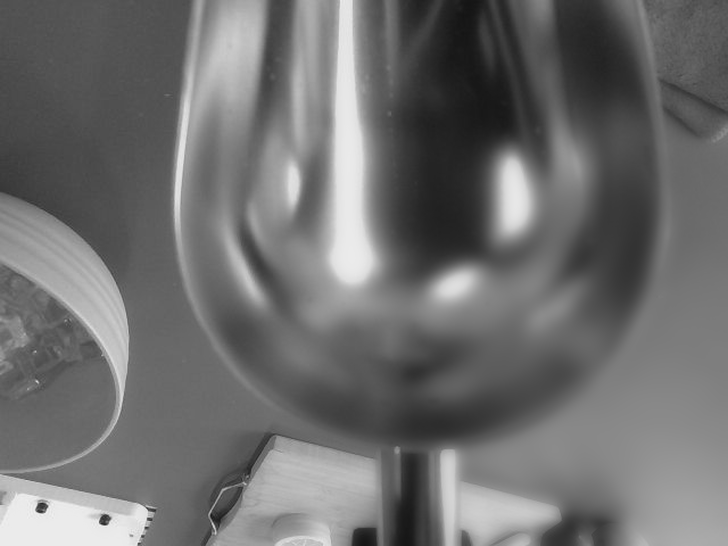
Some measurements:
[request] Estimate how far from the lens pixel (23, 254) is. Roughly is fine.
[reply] Roughly 257 mm.
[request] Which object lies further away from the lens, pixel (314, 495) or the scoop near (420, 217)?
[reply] Pixel (314, 495).
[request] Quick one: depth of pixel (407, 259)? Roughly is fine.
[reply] Roughly 148 mm.
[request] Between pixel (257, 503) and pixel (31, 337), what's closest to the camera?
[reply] Pixel (31, 337).
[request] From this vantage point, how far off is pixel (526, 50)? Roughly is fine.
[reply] Roughly 157 mm.
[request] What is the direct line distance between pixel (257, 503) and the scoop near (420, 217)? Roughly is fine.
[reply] Roughly 461 mm.
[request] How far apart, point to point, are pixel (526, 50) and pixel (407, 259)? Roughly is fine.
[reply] Roughly 73 mm.
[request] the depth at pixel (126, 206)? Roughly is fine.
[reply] Roughly 340 mm.
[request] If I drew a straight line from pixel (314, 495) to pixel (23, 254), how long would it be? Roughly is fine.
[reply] Roughly 364 mm.
